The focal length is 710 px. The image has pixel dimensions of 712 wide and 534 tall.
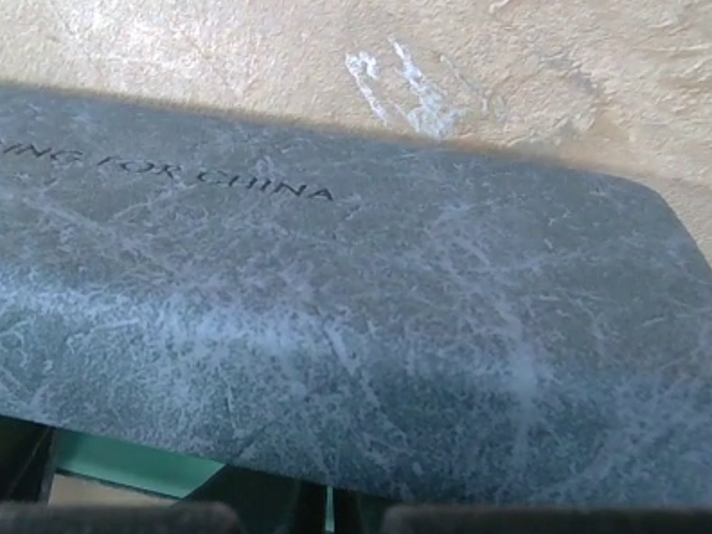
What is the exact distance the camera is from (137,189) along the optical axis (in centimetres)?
8.7

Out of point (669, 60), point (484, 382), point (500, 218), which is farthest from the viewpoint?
point (669, 60)

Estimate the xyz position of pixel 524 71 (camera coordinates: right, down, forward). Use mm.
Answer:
(31, -36, 134)

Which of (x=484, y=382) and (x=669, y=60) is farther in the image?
(x=669, y=60)

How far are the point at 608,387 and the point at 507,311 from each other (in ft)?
0.039

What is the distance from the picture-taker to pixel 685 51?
0.423ft

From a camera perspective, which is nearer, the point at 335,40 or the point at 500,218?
the point at 500,218

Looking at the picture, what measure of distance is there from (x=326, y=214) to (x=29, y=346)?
0.037 meters

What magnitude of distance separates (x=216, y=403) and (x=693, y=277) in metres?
0.057

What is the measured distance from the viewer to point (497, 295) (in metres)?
0.072

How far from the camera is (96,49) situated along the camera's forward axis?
5.71 inches

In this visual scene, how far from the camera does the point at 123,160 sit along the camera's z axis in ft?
0.315

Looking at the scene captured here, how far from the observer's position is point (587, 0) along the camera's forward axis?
129 millimetres

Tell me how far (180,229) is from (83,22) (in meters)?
0.088

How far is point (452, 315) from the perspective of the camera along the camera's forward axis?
0.068 meters

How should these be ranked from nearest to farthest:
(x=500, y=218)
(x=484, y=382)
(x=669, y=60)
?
(x=484, y=382) < (x=500, y=218) < (x=669, y=60)

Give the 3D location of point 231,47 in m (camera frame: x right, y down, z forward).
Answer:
(-0.025, -0.043, 0.141)

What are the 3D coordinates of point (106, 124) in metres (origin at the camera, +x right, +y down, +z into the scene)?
(-0.039, -0.022, 0.111)

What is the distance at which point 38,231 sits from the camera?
0.074 meters

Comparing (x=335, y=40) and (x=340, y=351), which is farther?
(x=335, y=40)

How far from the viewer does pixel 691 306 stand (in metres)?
0.077
